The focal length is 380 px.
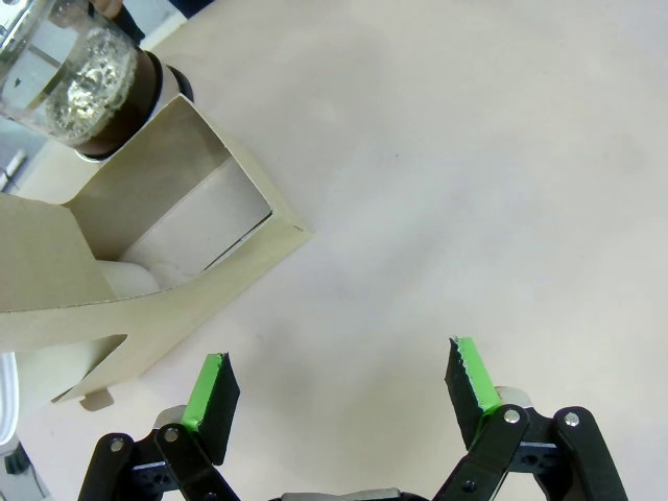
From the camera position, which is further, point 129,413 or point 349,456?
point 129,413

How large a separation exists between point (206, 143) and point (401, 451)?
23.7 cm

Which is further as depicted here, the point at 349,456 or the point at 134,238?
the point at 134,238

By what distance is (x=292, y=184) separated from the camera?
0.25m

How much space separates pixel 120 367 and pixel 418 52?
0.30m

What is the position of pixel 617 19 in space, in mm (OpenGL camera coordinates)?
(259, 216, -223)

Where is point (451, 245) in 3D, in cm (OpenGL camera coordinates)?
(7.5, 0.7, -23.4)

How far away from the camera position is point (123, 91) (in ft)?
0.64

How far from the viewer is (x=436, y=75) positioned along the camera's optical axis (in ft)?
0.80

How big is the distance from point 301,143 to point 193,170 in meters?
0.08

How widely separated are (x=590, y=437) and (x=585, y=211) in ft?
0.64

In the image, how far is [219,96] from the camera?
0.872 ft

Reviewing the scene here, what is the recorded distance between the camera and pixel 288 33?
0.860ft

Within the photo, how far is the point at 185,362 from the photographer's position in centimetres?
25.3

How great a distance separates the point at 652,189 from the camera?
0.21 meters

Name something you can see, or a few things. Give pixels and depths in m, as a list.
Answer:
- carrier (46,262): 0.126 m

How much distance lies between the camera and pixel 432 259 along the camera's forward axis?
0.23m

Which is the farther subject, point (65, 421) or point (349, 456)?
point (65, 421)
